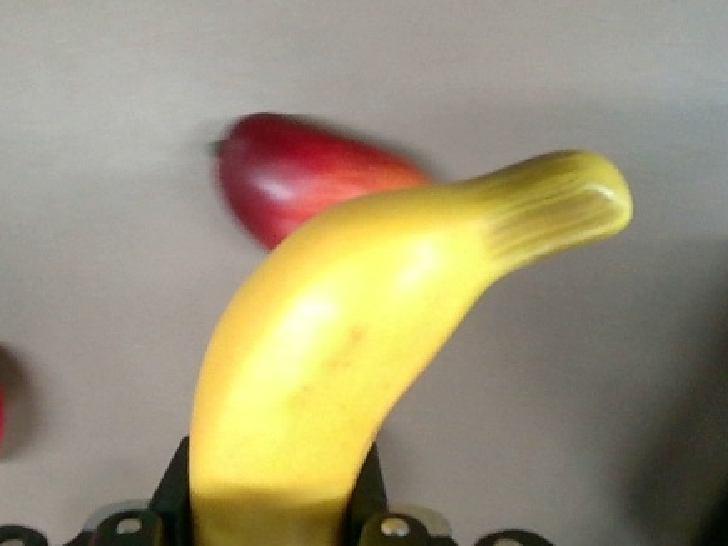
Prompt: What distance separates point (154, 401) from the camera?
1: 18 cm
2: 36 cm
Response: 2

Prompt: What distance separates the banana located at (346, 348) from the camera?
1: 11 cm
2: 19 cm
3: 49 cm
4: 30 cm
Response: 1

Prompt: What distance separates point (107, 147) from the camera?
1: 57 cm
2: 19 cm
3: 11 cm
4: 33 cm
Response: 4

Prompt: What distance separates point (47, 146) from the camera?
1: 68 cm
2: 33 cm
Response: 2

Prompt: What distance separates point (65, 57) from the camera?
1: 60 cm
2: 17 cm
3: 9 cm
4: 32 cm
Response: 4

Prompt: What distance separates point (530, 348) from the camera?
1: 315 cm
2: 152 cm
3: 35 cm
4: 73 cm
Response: 3

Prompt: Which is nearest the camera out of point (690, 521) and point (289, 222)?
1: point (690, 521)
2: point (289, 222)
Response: 2

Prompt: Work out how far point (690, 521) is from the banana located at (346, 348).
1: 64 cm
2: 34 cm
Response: 2

